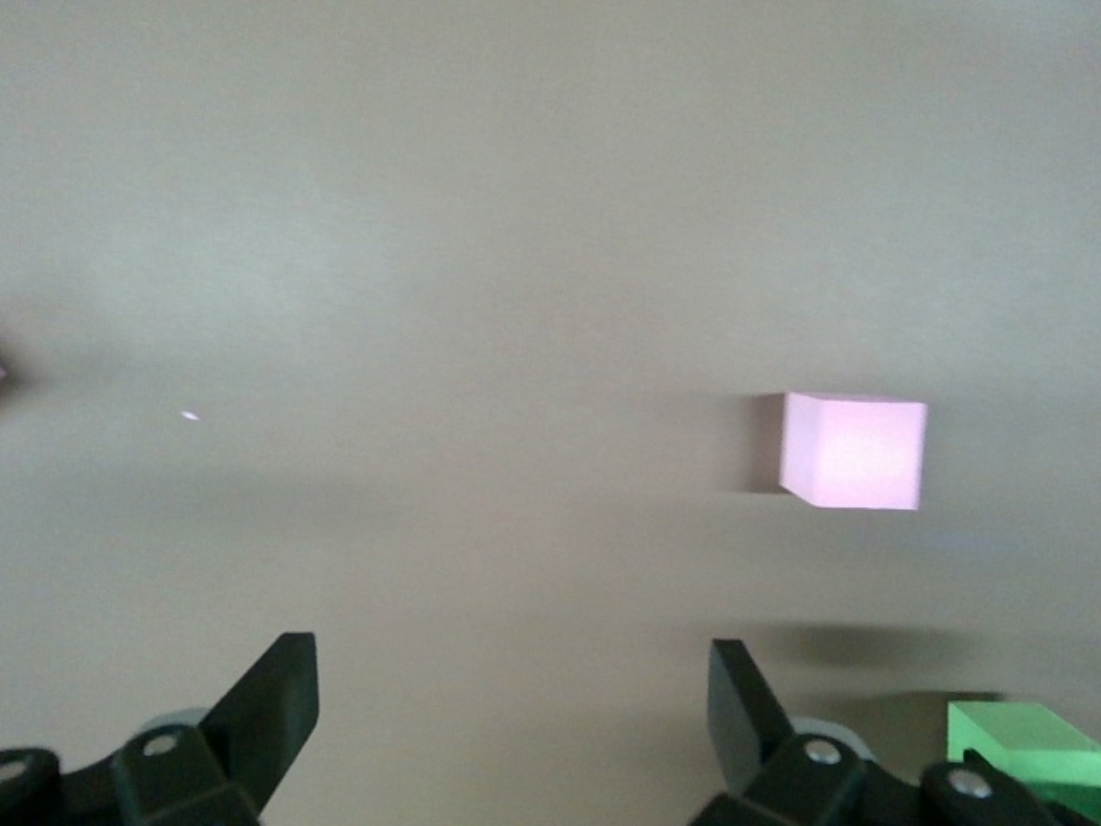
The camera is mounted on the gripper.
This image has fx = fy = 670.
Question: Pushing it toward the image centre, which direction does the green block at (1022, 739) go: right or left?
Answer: left

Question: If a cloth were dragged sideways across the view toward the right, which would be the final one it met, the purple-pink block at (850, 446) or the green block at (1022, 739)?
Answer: the green block

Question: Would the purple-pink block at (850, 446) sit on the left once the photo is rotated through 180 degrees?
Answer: yes

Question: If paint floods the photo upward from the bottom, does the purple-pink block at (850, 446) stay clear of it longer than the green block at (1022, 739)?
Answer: yes

